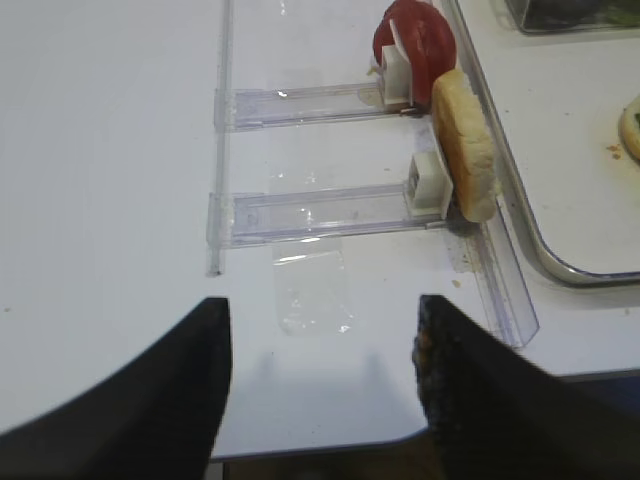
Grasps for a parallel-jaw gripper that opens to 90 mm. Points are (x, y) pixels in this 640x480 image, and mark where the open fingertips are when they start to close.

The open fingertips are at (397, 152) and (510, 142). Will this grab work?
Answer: Yes

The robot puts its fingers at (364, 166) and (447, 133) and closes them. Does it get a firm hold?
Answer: No

